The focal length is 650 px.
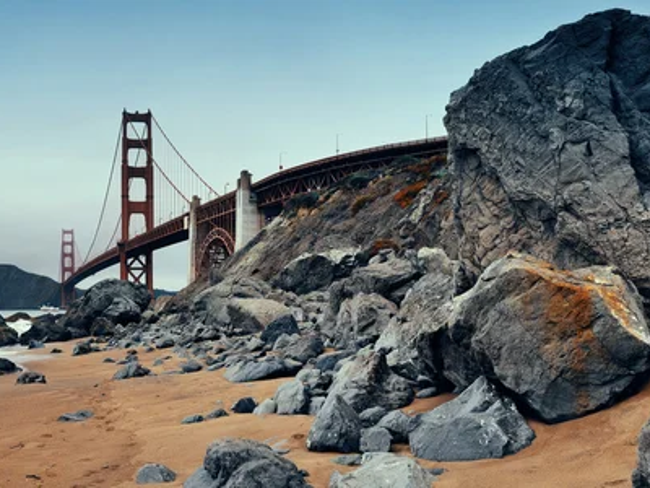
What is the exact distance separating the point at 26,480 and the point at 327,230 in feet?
110

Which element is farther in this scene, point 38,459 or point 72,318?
point 72,318

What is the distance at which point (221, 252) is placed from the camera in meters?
59.1

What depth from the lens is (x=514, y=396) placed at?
6.14 meters

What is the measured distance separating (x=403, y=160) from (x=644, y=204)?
37.4 m

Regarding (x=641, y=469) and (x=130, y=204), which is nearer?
(x=641, y=469)

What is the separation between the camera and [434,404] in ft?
23.2

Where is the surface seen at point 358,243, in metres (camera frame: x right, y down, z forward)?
(1.92, -0.05, 37.02)

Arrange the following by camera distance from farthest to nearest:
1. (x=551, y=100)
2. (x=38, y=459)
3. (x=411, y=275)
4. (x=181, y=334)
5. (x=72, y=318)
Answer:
1. (x=72, y=318)
2. (x=181, y=334)
3. (x=411, y=275)
4. (x=551, y=100)
5. (x=38, y=459)

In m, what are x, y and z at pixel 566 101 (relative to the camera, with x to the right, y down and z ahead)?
(3.35, -1.98, 8.85)

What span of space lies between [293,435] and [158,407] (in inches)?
148

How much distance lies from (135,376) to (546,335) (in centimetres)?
1012

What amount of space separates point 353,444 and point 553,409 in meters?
1.85

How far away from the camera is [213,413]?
27.1 ft

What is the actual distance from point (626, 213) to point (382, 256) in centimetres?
1936

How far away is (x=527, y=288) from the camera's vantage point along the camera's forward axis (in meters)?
6.18

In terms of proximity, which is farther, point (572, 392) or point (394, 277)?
point (394, 277)

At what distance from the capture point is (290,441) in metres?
6.47

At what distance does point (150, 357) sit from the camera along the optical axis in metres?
18.1

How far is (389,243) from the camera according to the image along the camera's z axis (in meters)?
31.1

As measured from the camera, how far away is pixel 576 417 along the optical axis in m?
5.73

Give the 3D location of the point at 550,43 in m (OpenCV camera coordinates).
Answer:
(3.32, -2.96, 9.40)

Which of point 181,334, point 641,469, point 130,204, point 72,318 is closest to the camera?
point 641,469
